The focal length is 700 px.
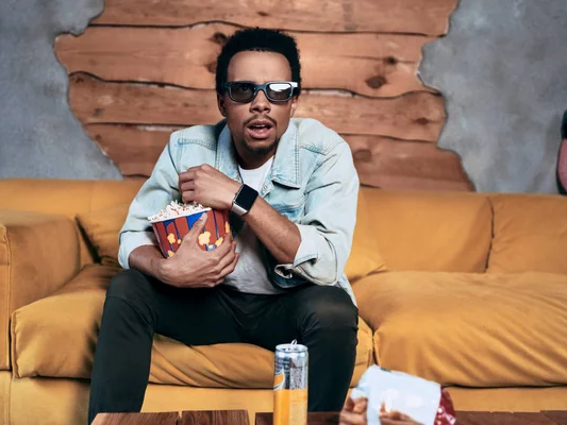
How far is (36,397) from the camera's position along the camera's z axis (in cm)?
181

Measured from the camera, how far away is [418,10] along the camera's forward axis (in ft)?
9.43

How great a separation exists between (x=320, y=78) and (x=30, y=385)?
1656 mm

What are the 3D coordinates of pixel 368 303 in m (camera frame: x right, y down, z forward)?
(0.25, 0.27, 2.08)

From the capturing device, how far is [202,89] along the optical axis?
2.82m

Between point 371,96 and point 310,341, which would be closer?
point 310,341

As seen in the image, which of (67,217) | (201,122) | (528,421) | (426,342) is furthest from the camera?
(201,122)

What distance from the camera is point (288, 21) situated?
2.83m

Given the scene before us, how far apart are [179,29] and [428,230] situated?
126 centimetres

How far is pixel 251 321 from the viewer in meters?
1.75

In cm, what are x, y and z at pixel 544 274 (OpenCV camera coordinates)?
(89, 21, 241)

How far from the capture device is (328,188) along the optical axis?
1.83m

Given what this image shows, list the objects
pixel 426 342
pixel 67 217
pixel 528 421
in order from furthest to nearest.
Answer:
1. pixel 67 217
2. pixel 426 342
3. pixel 528 421

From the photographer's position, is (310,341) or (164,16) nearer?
(310,341)

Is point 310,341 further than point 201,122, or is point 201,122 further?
point 201,122

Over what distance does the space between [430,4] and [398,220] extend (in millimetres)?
943

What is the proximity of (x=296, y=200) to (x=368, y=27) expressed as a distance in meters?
1.26

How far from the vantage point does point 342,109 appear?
9.43 feet

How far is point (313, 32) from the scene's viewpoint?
112 inches

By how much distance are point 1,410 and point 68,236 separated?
0.64 m

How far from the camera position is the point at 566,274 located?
2477mm

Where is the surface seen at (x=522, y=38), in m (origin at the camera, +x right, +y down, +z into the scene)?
(1.00, -0.73, 2.94)

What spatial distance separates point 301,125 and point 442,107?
1.14m
